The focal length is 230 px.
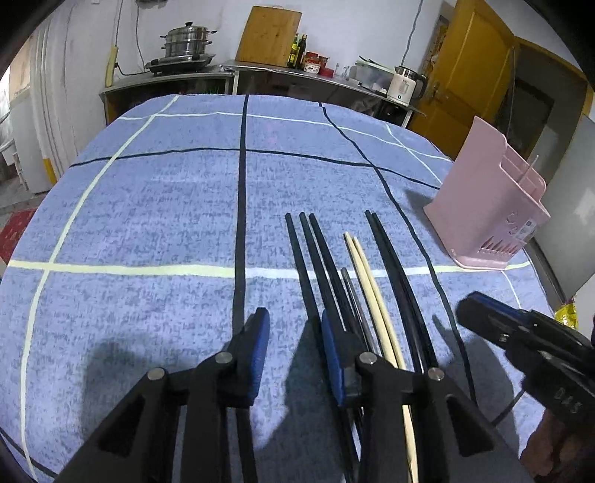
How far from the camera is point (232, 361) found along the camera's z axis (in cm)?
7.7

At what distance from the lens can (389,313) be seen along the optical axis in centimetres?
14.6

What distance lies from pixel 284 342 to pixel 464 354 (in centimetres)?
14.4

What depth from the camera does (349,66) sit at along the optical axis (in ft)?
3.678

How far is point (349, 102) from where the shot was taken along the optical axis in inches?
49.86

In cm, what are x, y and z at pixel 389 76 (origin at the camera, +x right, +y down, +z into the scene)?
(59.3, -111.2, 100.5)

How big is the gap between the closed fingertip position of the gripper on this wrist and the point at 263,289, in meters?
0.024

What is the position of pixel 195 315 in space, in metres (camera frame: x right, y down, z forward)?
(-0.056, 0.034, 0.118)

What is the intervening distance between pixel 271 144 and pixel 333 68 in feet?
4.712

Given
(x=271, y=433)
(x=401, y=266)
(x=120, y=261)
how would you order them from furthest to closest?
(x=401, y=266) > (x=120, y=261) > (x=271, y=433)

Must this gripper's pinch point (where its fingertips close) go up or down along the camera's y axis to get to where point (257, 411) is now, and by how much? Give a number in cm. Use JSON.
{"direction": "down", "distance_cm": 4.3}

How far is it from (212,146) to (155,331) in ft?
0.698

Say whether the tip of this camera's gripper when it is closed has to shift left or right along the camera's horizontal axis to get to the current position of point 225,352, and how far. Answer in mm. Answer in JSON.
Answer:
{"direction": "left", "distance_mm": 27}

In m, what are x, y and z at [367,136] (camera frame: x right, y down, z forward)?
(0.138, -0.225, 0.374)

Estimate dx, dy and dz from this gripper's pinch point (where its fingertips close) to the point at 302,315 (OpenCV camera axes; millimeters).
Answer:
(5, 1, 3)

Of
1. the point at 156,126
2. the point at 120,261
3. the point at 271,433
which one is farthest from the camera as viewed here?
the point at 156,126

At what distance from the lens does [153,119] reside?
27.4 cm

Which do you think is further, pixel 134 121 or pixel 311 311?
pixel 134 121

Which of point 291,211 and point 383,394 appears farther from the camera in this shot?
point 291,211

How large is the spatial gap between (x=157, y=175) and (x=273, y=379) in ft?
0.668

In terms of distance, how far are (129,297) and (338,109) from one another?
0.514 meters

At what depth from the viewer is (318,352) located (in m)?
0.121

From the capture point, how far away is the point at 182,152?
0.215m

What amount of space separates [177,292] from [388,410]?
124mm

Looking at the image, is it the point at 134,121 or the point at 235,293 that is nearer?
the point at 235,293

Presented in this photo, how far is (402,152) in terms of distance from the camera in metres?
0.367

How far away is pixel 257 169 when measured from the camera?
216 millimetres
